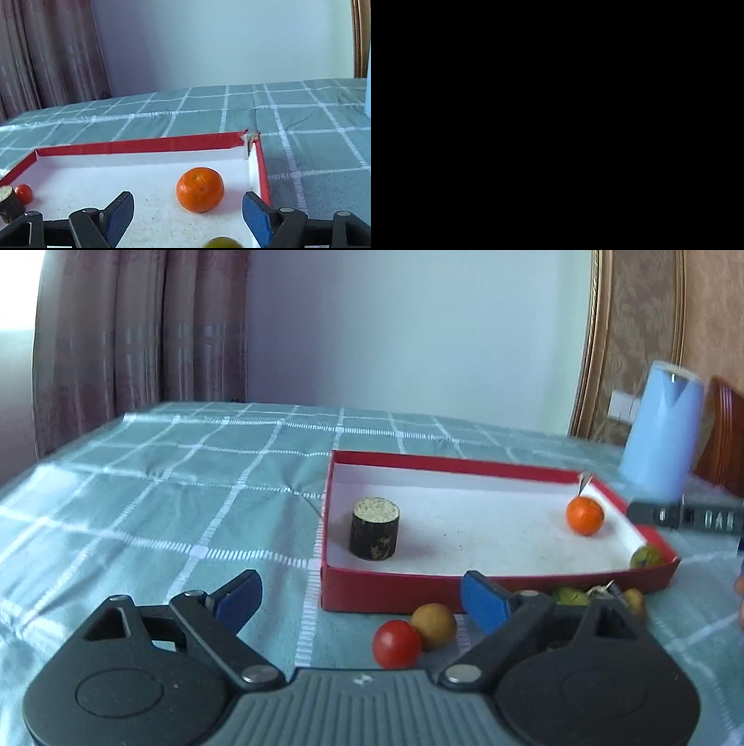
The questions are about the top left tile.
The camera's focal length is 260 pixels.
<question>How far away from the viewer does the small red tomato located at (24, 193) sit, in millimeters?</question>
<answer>278 mm</answer>
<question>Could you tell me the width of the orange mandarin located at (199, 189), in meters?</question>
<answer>0.045 m</answer>
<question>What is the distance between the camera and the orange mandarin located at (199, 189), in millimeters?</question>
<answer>228 mm</answer>
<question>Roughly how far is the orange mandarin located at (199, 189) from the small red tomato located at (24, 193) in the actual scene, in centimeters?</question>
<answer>22.5 cm</answer>
